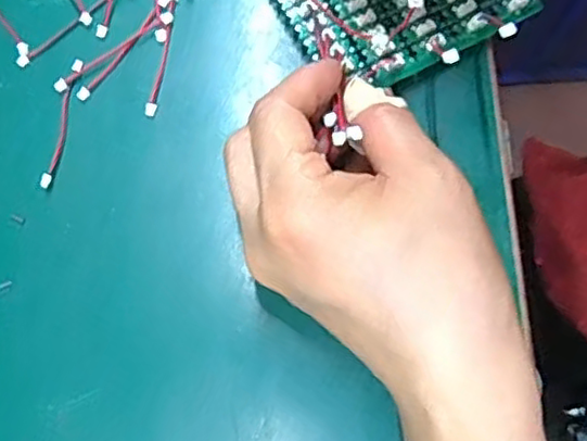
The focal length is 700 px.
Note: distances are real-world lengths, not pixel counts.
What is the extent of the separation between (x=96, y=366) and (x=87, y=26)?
14.5cm

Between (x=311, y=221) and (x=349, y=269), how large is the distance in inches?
0.70

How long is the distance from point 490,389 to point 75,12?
22.3 cm

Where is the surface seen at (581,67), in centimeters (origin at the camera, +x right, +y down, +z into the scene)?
(39.4, -21.5, 102.8)

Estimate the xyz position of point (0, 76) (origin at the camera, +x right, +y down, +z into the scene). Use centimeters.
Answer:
(-12.7, -6.3, 28.9)

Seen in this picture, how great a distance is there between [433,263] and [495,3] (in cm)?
13.1

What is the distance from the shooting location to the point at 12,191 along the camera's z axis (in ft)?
0.912

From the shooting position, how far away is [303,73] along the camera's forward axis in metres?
0.241

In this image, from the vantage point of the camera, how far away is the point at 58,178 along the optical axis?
279 millimetres

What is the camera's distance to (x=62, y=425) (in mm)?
262

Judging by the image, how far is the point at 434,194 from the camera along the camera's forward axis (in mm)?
215

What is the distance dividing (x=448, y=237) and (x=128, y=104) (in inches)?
5.77

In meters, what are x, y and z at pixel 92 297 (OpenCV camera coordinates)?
(-0.081, 0.030, 0.274)

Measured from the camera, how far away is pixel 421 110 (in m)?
0.288

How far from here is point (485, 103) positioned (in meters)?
0.289

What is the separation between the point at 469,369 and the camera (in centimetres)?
20.9

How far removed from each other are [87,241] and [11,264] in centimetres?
3.2

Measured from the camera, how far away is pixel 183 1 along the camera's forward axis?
0.298 meters
